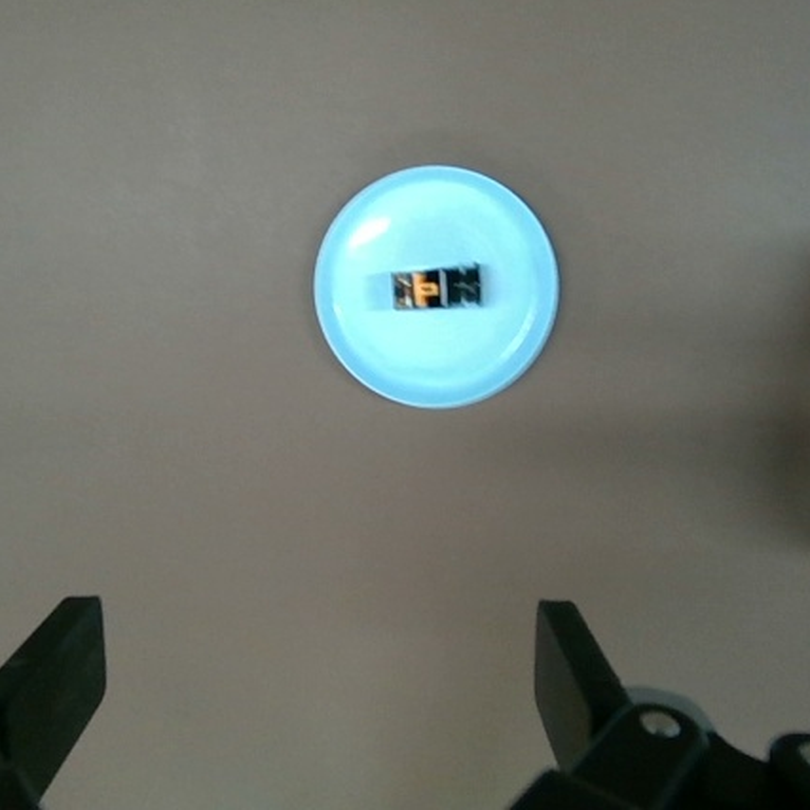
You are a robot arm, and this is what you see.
Q1. gripper to the switch @ (433,287) move?? left right up down fwd back
Measure in cm. Tell me briefly.
A1. Looks like 5.9cm to the right, 8.4cm up and 39.3cm forward.

